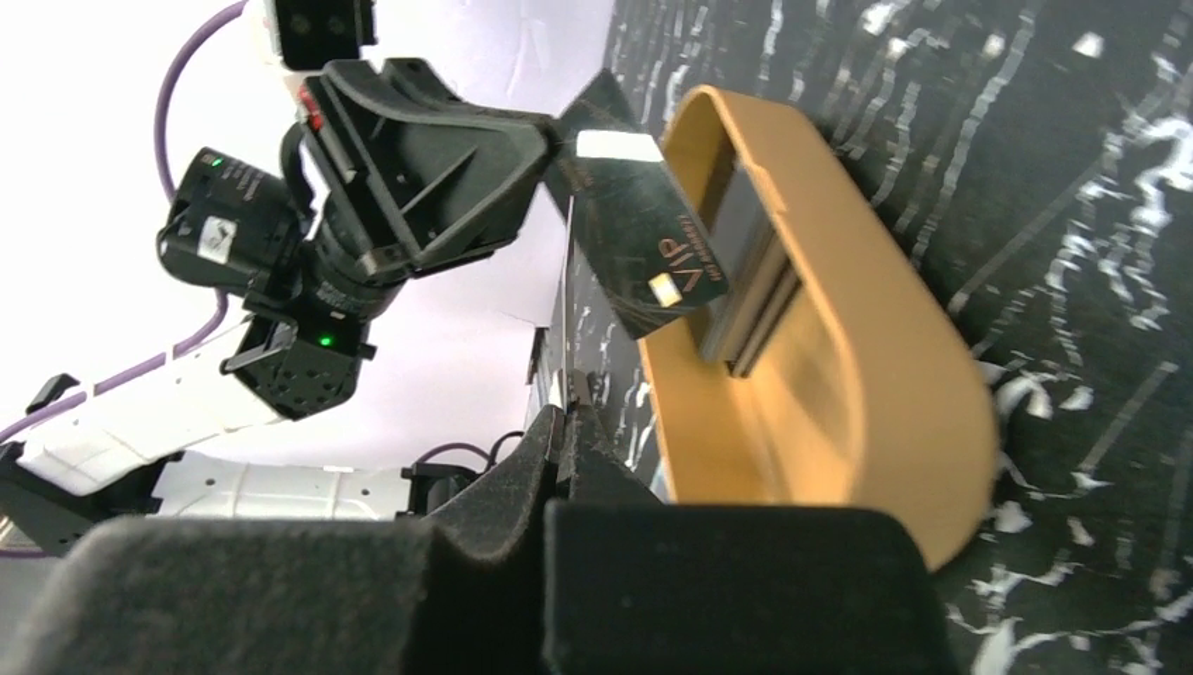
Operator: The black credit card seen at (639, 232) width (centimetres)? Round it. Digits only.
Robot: 4
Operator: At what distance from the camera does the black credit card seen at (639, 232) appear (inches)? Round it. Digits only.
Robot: 8
